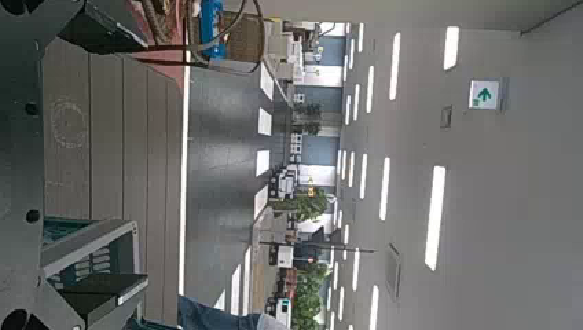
- sensor-to-point at (154, 136) distance (cm): 66.4
